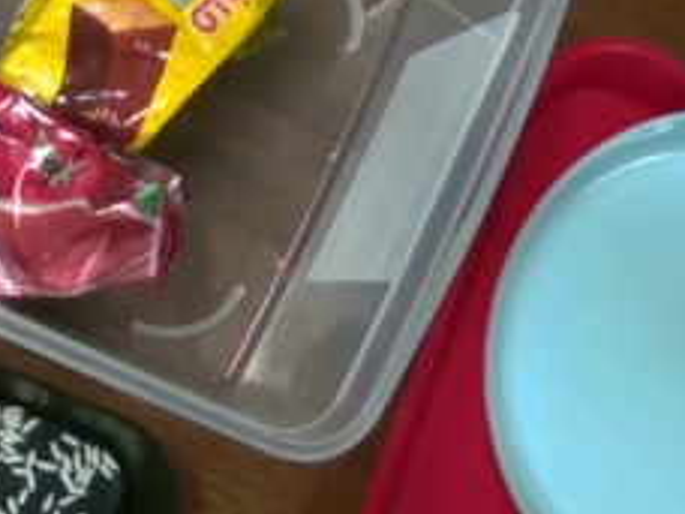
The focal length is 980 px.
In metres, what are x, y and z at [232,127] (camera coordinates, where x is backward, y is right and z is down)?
(-0.321, -0.036, -0.042)

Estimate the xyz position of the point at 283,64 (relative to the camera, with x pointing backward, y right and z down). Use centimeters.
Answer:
(-32.9, -2.0, -6.4)

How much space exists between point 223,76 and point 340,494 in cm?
14.4

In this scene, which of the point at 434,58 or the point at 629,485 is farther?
the point at 629,485

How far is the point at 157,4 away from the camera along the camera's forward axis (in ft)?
0.905

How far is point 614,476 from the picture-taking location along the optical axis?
0.357m

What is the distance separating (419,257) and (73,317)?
117mm

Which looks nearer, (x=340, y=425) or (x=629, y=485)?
(x=340, y=425)

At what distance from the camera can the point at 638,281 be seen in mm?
367

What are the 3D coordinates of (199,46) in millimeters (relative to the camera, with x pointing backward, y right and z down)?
(-276, -40, -59)

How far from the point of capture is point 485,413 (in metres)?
0.342

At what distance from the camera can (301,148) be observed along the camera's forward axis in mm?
329

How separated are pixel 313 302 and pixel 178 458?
2.73 inches

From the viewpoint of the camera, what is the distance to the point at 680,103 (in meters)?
0.374

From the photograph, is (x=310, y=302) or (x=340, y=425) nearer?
(x=340, y=425)

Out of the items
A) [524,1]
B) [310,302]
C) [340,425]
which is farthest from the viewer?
[310,302]

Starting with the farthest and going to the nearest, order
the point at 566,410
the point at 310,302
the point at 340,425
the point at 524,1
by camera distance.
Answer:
the point at 566,410, the point at 310,302, the point at 524,1, the point at 340,425

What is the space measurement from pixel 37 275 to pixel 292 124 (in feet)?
0.356

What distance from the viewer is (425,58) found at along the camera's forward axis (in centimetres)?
30.3

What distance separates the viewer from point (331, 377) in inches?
9.50

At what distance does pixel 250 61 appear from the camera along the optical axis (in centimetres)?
32.5

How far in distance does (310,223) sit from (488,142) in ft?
0.311

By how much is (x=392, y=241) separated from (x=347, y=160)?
0.077 m
